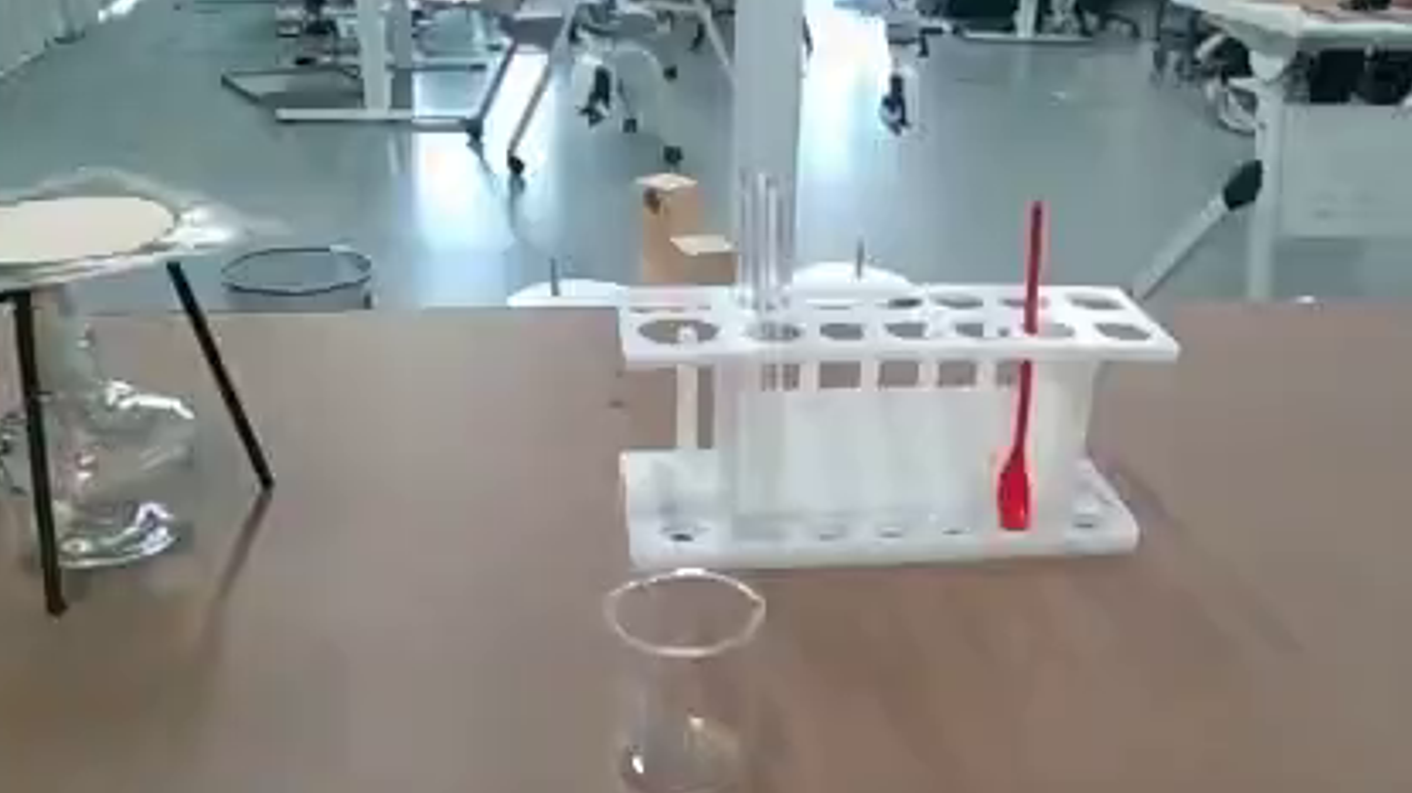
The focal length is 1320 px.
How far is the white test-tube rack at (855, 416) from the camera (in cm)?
54.5
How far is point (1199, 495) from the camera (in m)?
0.622
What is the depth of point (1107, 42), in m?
6.647
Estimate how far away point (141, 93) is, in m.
4.659
